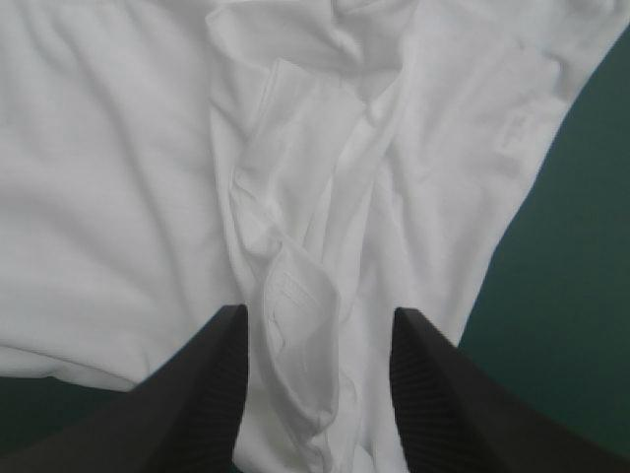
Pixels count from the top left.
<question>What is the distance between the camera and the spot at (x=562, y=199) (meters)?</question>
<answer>Approx. 0.231 m.</answer>
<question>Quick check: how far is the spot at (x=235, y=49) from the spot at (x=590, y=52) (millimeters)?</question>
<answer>Approx. 157 mm.</answer>
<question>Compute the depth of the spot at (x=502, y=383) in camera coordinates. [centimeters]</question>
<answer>Approx. 24.8 cm.</answer>
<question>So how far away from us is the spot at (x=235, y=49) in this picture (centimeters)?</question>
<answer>Approx. 22.0 cm.</answer>
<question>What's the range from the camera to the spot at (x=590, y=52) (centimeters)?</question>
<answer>Approx. 21.7 cm.</answer>
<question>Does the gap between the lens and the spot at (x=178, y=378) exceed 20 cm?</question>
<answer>Nope.</answer>
